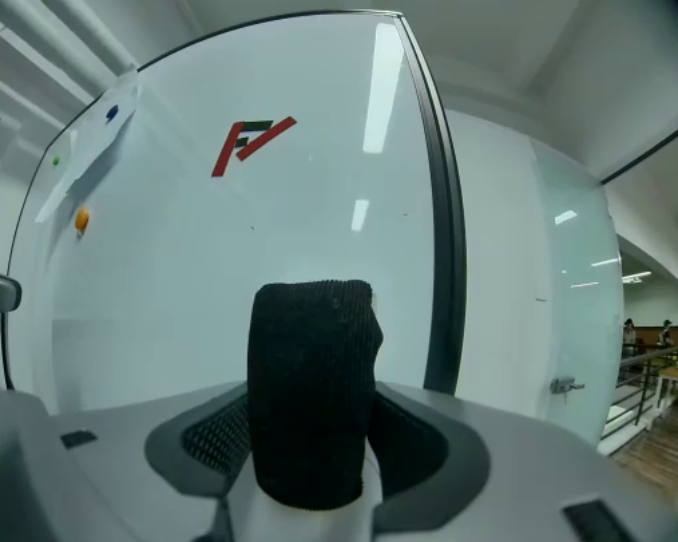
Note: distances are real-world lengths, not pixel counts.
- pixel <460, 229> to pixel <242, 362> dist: 15.5 cm
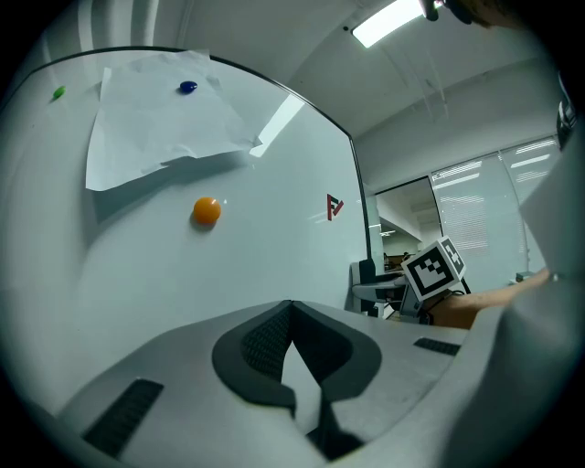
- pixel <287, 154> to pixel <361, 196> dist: 25.6 cm
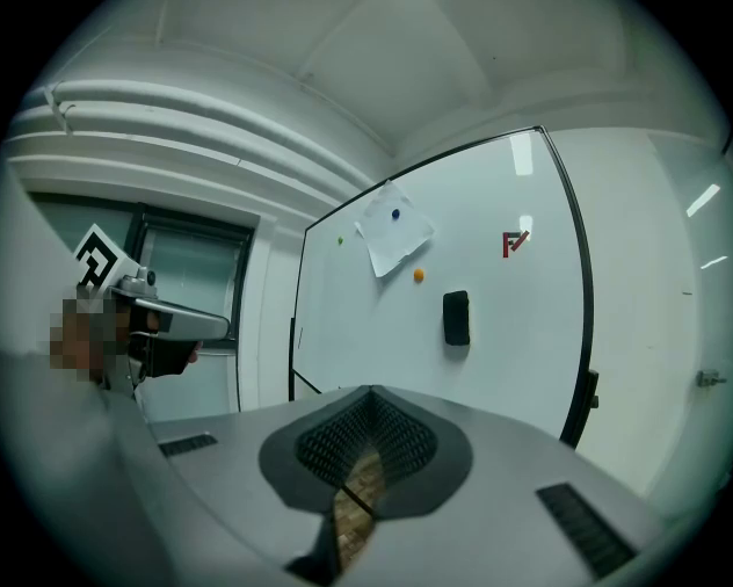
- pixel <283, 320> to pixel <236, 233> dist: 77.1 cm
